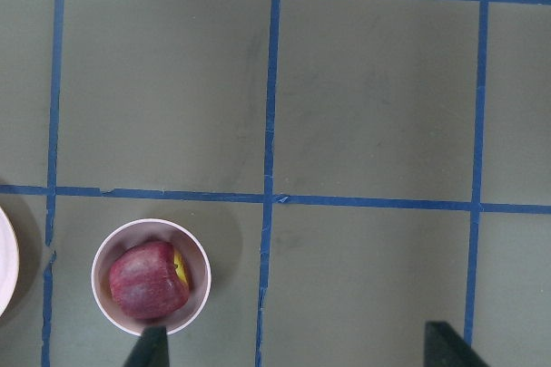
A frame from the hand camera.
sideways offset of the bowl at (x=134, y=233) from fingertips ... left: 15 cm
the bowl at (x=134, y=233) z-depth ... 45 cm
